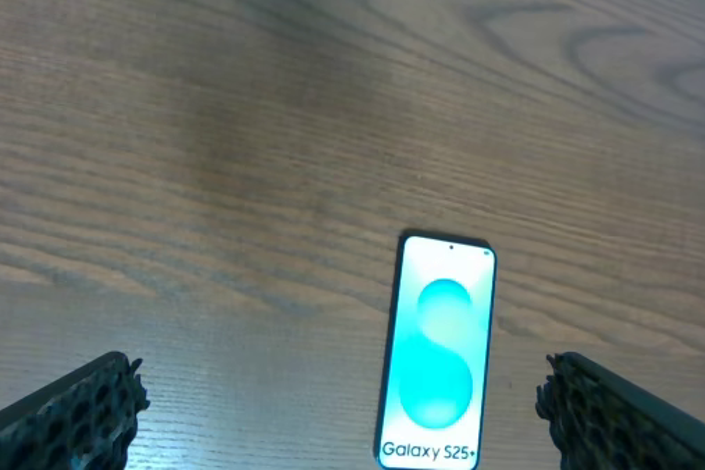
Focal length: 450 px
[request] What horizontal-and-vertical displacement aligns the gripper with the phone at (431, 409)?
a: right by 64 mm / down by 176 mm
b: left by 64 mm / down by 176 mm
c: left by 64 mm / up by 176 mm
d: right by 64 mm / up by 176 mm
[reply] a
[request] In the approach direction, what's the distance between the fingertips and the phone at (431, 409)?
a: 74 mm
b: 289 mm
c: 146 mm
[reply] c
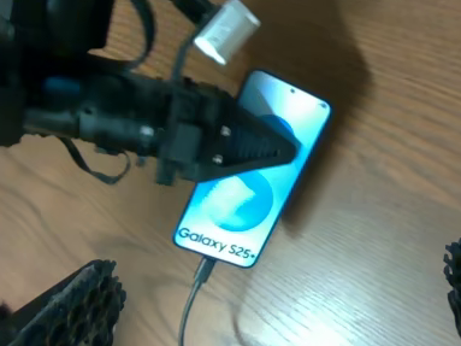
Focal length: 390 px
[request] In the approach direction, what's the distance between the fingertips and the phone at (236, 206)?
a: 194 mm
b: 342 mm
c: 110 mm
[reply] a
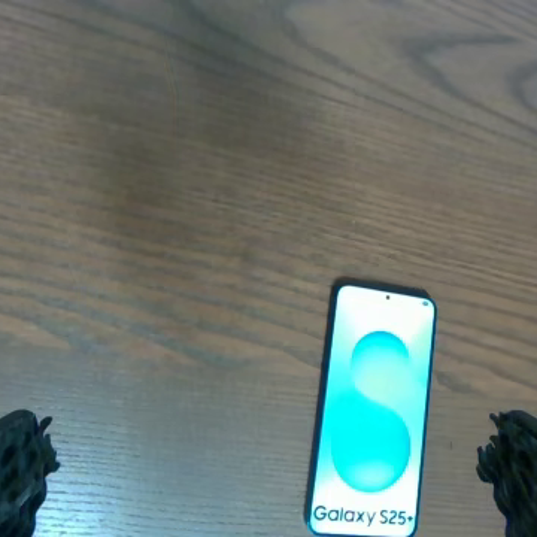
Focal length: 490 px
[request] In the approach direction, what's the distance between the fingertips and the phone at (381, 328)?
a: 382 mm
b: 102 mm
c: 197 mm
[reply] c
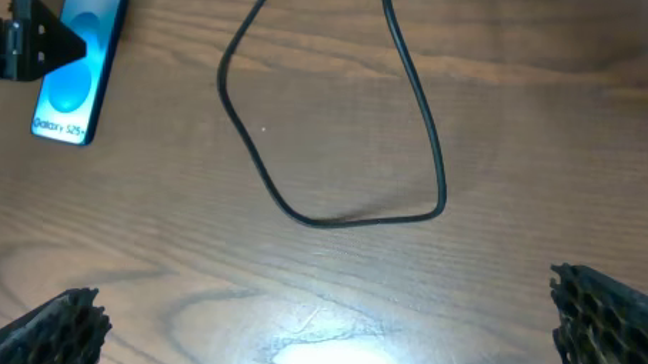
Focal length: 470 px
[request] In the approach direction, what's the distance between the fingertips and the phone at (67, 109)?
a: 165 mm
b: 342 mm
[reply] b
